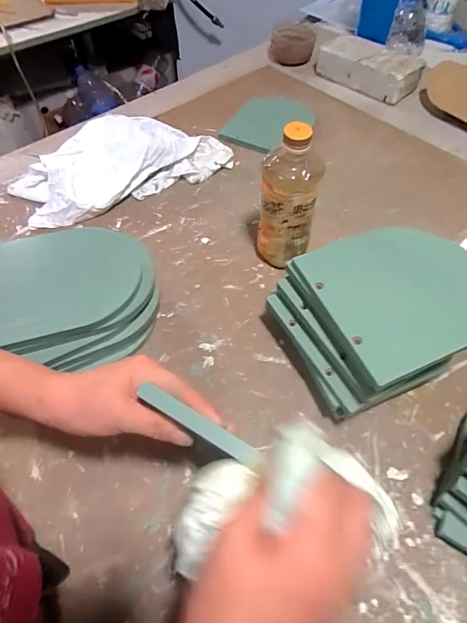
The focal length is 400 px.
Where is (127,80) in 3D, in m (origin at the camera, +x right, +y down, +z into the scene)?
(-0.479, -1.046, 1.706)

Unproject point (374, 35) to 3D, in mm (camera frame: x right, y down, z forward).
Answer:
(326, -638, 861)

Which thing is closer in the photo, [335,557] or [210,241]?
[335,557]

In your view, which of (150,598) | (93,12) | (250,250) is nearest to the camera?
(150,598)

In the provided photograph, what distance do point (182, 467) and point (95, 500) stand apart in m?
0.085

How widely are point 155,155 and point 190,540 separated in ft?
1.725

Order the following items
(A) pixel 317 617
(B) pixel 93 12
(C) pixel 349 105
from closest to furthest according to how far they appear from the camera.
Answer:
(A) pixel 317 617
(C) pixel 349 105
(B) pixel 93 12

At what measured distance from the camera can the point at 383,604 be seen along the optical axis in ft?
1.234

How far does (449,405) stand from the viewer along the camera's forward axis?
469mm

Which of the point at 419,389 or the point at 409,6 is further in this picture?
the point at 409,6

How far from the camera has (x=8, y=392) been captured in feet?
1.045

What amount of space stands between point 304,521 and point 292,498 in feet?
0.041

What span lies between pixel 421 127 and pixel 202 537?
0.806 metres

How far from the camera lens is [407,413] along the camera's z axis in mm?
460

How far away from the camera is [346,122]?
2.527 feet

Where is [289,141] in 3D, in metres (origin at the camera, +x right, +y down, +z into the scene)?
(0.059, -0.179, 0.404)

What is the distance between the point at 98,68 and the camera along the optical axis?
1.543 metres

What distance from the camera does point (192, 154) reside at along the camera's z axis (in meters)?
0.662

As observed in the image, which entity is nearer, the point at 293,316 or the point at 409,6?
the point at 293,316

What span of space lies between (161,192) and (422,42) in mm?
801

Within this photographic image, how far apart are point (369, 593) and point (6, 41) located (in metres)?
1.452

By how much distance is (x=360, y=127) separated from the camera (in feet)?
2.524

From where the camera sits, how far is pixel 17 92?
5.038ft
